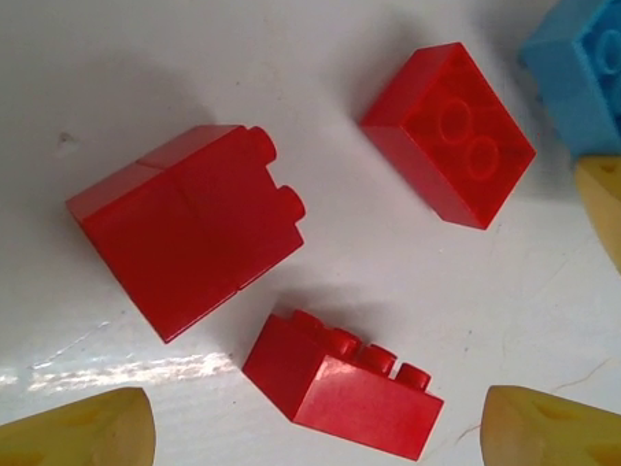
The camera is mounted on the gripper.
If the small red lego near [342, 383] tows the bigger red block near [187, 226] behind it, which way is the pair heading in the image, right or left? right
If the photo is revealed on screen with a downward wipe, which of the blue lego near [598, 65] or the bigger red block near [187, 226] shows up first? the blue lego
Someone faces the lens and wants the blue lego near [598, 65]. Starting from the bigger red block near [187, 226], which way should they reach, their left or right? left
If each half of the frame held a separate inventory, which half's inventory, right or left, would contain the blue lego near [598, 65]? right
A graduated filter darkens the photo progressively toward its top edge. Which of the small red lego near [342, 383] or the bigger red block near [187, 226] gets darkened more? the bigger red block
